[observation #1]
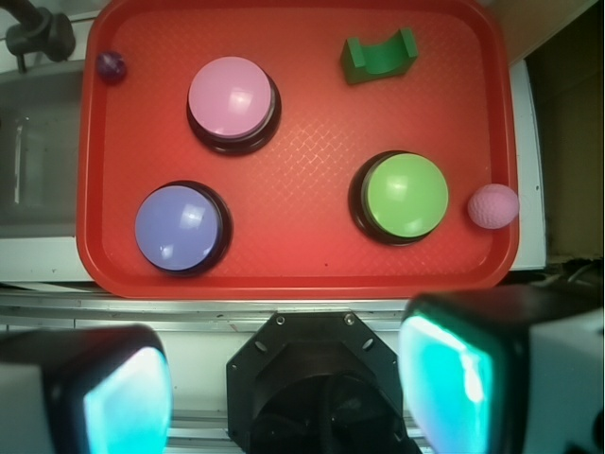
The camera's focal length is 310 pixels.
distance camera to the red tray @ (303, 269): 11.7 in
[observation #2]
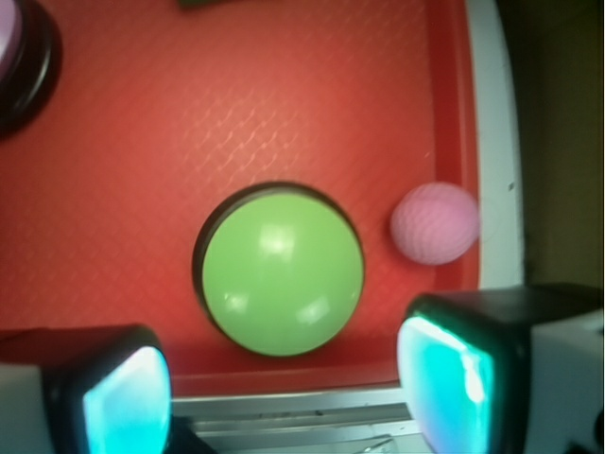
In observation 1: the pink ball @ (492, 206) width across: 1.7 in
